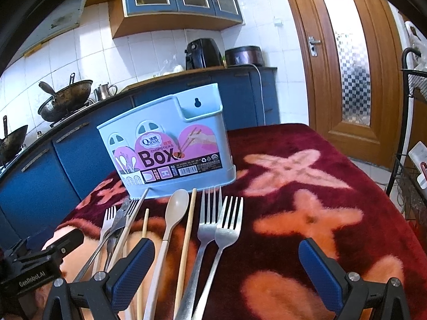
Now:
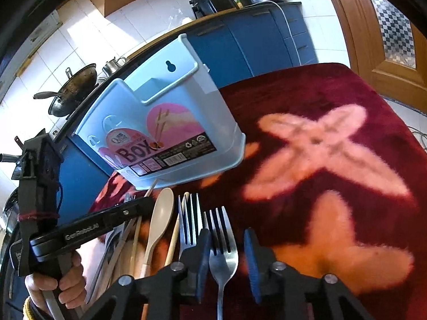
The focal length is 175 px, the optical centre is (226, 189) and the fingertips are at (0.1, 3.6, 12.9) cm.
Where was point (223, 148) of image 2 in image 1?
[227, 167]
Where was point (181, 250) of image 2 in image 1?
[199, 229]
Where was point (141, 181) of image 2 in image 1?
[142, 190]
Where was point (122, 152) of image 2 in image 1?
[144, 155]
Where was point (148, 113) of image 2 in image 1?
[185, 128]
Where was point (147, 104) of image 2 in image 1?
[188, 121]
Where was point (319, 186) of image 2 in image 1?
[294, 188]
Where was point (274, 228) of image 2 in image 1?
[272, 207]
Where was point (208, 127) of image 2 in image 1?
[221, 150]
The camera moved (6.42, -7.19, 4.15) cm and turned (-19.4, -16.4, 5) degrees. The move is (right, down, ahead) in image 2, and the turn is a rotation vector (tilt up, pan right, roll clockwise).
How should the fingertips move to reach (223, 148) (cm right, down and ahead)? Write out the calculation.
Match in image 1: (227, 167)
Lens distortion: small
Without the rotation = (227, 167) rotated by (19.4, 16.4, -5) degrees = (277, 96)
Disparity in x = 277 - 223 = 54 px
Pixels from centre = 277 - 226 = 51 px
Depth = (focal length · move right - pixels from centre · move ahead) / disparity = (175 · 6.42 - 51 · 4.15) / 54 = (1123.5 - 211.65) / 54 = 911.85 / 54 = 16.9 cm
Right of the camera ≈ -0.2 cm
Down from the camera ≈ -4.1 cm
Offset = (right, down, depth) - fingertips = (-0.2, -4.1, 16.9) - (0.1, 3.6, 12.9) = (-0.3, -7.7, 4.0) cm
Is that point where the fingertips would close? no
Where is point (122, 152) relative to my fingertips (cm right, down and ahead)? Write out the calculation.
Match in image 1: (144, 155)
Lens distortion: too large to triangulate
Estimated depth ≈ 17.8 cm
Right of the camera ≈ -12.2 cm
Down from the camera ≈ -4.4 cm
Offset = (right, down, depth) - fingertips = (-12.2, -4.4, 17.8) - (0.1, 3.6, 12.9) = (-12.3, -8.0, 4.9) cm
Is that point where the fingertips would close? no
